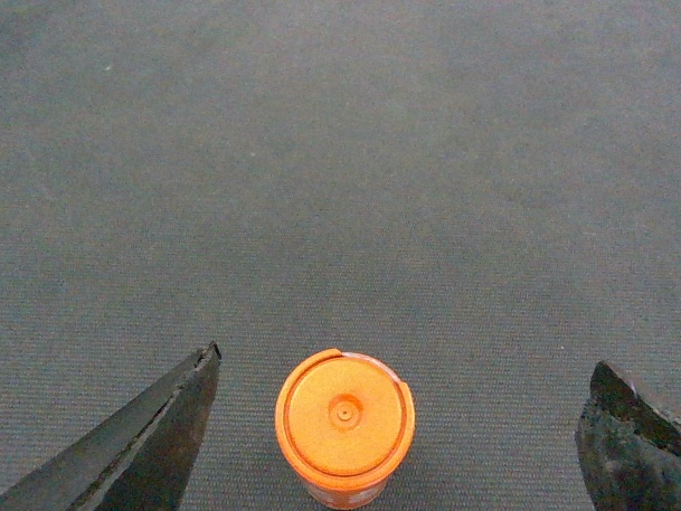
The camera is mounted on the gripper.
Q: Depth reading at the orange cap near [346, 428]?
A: Approximately 14.2 cm.
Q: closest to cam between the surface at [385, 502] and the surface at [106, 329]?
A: It looks like the surface at [385, 502] is nearer.
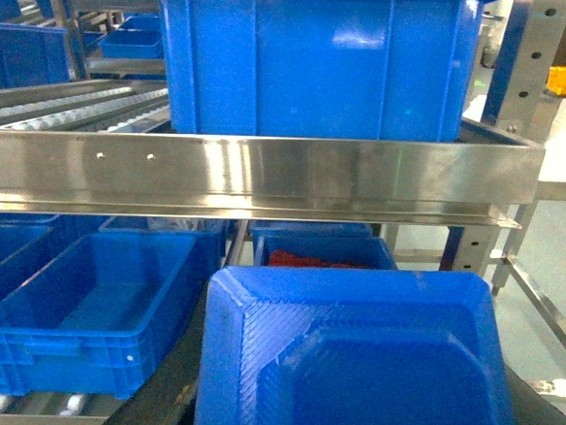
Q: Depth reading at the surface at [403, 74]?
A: Approximately 40.4 cm.
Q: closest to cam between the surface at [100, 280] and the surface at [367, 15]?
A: It looks like the surface at [367, 15] is nearer.
